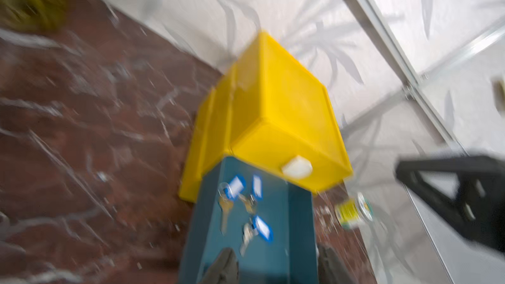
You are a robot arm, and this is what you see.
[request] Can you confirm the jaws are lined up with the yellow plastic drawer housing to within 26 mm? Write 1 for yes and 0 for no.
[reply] 1
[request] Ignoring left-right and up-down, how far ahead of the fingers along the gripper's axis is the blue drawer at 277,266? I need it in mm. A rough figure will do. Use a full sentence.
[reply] The approach depth from the fingertips to the blue drawer is about 151 mm.
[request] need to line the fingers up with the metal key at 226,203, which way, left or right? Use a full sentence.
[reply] To center on the metal key at 226,203, the arm must translate left.
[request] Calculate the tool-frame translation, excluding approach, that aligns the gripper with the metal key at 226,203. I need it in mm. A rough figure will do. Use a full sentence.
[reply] To center the metal key at 226,203 on the tool axis, the gripper moves 75 mm left and 137 mm down.
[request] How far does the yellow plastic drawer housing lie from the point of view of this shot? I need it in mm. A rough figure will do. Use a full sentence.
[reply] The distance from the camera to the yellow plastic drawer housing is 233 mm.
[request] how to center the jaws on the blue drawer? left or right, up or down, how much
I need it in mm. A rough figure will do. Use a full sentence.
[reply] In the plane normal to the approach direction, the tool must move to align with the blue drawer by 1 mm right and 234 mm down.
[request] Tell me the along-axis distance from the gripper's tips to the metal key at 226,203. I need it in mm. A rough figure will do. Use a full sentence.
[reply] Along the gripper's pointing direction, the metal key at 226,203 lies ahead of the fingertips by 179 mm.
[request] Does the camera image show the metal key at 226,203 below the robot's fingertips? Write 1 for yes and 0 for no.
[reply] 0.
